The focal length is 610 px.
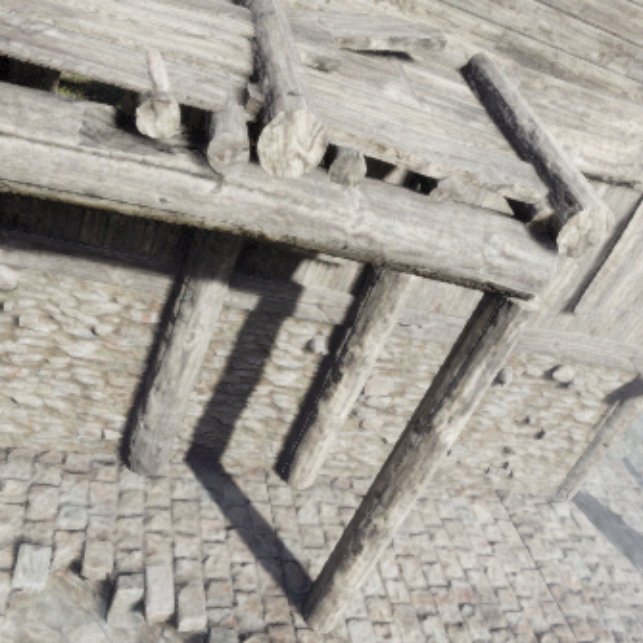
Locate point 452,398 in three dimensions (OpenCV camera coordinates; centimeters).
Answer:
(109, 65, 533)

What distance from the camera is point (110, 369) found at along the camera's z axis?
6992mm

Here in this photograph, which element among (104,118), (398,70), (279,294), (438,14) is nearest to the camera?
(104,118)

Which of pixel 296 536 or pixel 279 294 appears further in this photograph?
pixel 296 536

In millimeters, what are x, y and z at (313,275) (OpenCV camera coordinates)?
(-106, -527, 6914)

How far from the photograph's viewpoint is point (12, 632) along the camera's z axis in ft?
21.6

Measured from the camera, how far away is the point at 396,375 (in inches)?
322

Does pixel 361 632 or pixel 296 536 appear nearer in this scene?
pixel 361 632

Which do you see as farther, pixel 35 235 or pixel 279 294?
pixel 279 294

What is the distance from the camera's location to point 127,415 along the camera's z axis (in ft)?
24.5

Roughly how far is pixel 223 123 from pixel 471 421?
684 centimetres

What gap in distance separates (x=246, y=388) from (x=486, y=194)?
143 inches

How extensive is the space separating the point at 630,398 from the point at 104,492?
764cm

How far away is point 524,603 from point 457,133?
669 cm

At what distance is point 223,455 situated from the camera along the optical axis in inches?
329

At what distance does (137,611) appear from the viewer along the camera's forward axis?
6705 mm

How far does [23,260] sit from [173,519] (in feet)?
11.7

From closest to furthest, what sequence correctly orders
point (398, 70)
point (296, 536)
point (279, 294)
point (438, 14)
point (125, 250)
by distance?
point (398, 70), point (438, 14), point (125, 250), point (279, 294), point (296, 536)

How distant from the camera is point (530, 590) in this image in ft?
28.9

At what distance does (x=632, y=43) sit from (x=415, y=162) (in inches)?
142

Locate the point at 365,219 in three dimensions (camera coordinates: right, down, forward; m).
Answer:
(0.28, -0.67, 4.03)

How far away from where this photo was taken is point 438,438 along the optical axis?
550cm

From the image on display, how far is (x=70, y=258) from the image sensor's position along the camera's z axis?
6.00m
